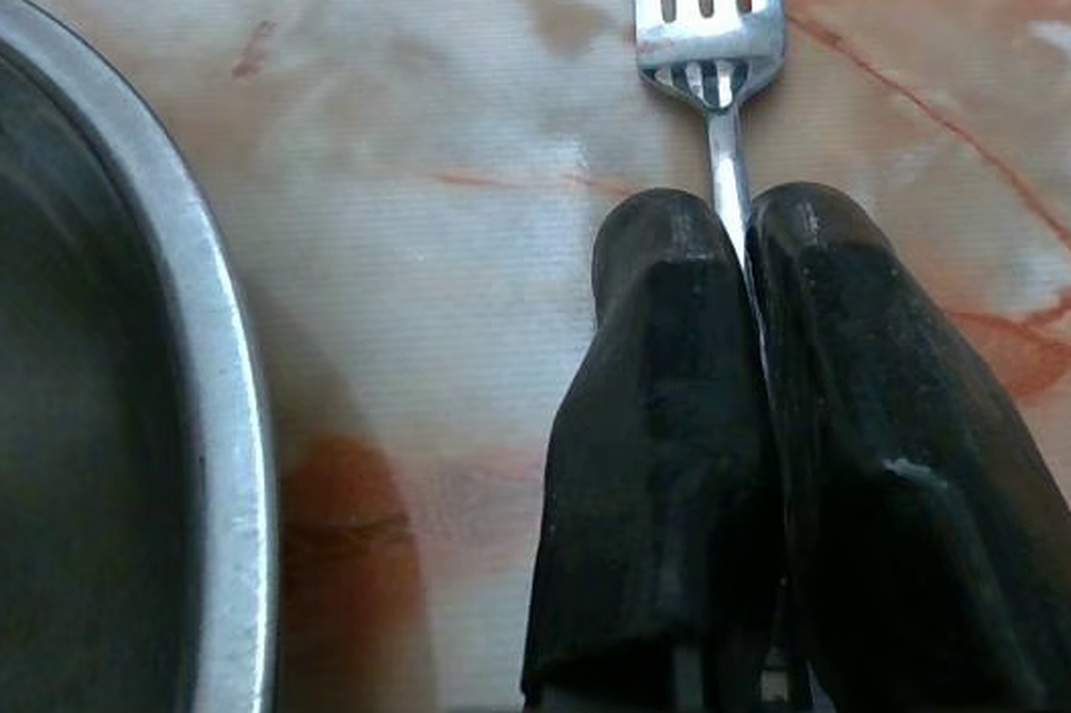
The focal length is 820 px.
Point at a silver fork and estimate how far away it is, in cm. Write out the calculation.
Pixel: (714, 59)
Opposite edges: (638, 39), (784, 31)
Apparent size = √((784 - 638)² + (39 - 31)²) = 146 px
Real size ≈ 2.4 cm
Depth = focal length · real size / apparent size = 820 · 2.4 / 146 = 13.5 cm
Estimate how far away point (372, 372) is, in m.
0.10
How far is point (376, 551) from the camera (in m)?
0.09
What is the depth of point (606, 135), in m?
0.12
